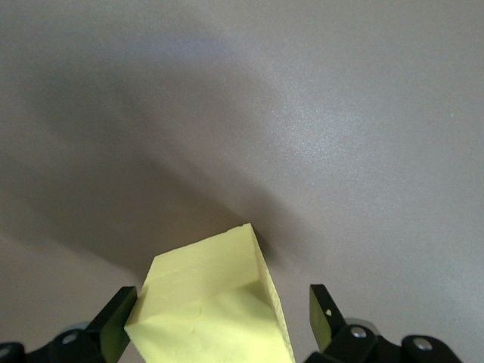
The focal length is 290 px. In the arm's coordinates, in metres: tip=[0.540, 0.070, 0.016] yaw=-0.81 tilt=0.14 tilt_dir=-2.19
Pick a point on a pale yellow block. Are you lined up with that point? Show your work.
Pale yellow block: at (204, 302)
Spot straight below the gripper: (224, 289)
Error right in the image: about -0.007 m
Error up in the image: about 0.020 m, ignoring height (the point only appears below the landing spot because of the viewpoint)
Image right, in the arm's axes = (cos(yaw), sin(yaw)) = (cos(-0.81), sin(-0.81)) = (0.689, -0.724)
Image up, in the arm's axes = (-sin(yaw), cos(yaw)) = (0.724, 0.689)
Move = error right * image right + error up * image up = -0.007 * (0.689, -0.724) + 0.020 * (0.724, 0.689) = (0.010, 0.019) m
New position = tip + move = (0.540, 0.070) + (0.010, 0.019) = (0.550, 0.089) m
Length of the move = sqrt(0.010^2 + 0.019^2) = 0.021 m
Lined up (within 0.02 m)? 0.021 >= 0.02, so no
